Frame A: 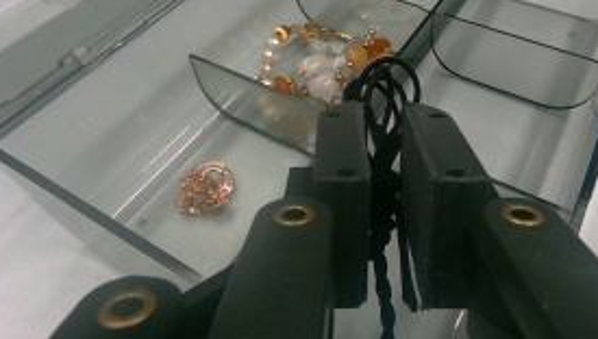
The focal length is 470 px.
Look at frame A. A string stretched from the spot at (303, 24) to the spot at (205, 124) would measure 2.3 inches.
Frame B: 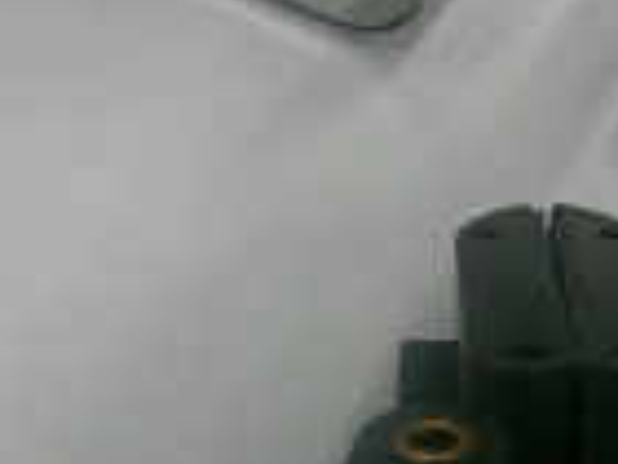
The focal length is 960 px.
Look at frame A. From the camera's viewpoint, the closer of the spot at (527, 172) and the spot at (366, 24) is the spot at (527, 172).
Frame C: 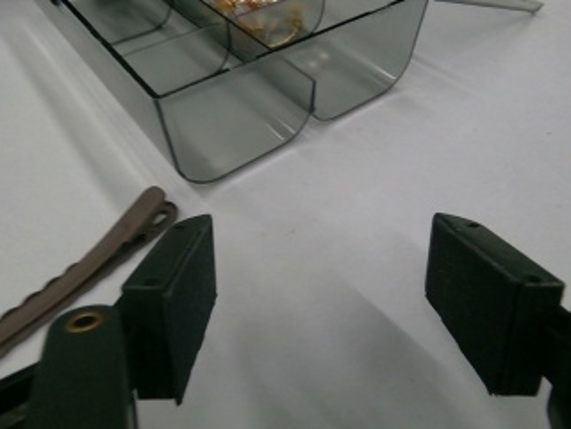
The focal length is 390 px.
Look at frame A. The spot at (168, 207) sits 5.9 inches from the camera.
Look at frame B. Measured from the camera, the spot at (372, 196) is 4.9 inches away.
